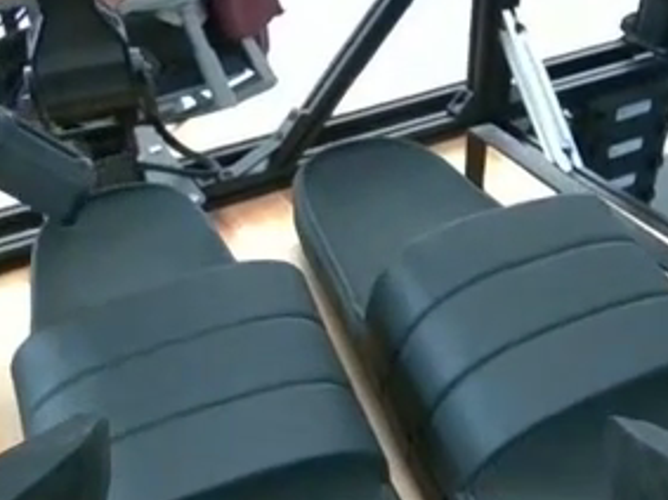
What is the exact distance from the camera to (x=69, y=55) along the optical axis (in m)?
0.559

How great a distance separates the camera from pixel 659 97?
851mm

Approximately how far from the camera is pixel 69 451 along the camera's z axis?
8.7 centimetres

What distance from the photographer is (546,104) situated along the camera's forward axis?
70.3 cm

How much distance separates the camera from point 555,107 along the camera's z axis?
70.3 cm

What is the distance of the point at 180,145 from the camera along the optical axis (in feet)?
2.201

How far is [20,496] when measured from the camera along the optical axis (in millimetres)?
74

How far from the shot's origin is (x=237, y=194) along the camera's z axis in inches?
26.48

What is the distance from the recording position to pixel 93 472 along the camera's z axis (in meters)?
0.094

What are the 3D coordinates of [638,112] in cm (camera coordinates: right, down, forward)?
(32.3, -14.5, 84.4)
